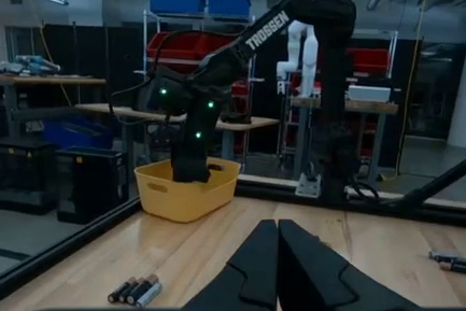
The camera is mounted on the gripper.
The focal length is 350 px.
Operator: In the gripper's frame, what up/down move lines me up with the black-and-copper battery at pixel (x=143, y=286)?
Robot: 0.21 meters down.
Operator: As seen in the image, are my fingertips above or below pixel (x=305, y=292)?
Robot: Above.
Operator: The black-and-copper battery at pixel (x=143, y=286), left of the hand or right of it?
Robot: Left.
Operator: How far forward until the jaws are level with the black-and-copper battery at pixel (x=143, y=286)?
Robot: 0.24 meters.
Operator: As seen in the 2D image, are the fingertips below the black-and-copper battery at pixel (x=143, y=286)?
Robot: No.
